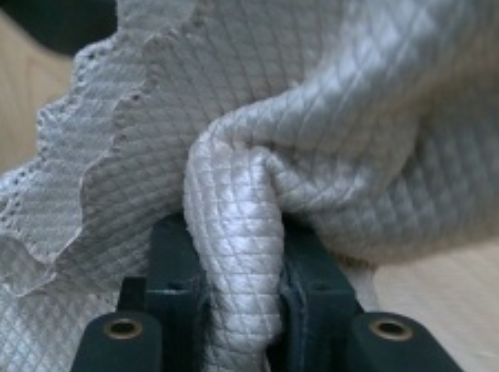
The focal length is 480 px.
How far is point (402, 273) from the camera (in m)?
0.152
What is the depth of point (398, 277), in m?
0.151
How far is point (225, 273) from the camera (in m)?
0.078
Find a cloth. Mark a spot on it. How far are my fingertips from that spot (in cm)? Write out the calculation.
Where the fingertips would meet: at (223, 249), depth ≈ 11.2 cm
Cloth: at (364, 94), depth ≈ 6.6 cm
Forward = object depth − fingertip depth = 6.6 − 11.2 = -4.6 cm
Right of the fingertips ≈ 1.6 cm
Down from the fingertips ≈ -2.4 cm
Distance = √(forward² + right² + down²) = √((-4.6)² + 1.6² + (-2.4)²) = 5.4 cm
